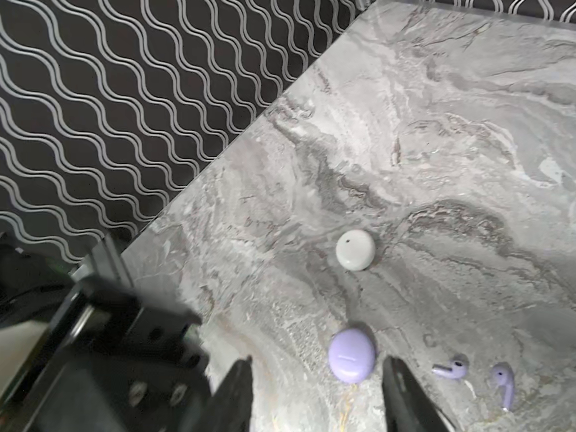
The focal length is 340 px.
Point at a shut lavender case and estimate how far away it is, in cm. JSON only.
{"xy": [352, 357], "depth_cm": 34.4}
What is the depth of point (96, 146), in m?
0.556
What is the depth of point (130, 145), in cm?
58.9
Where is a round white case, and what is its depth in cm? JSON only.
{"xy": [356, 250], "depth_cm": 40.7}
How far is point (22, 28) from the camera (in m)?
0.439
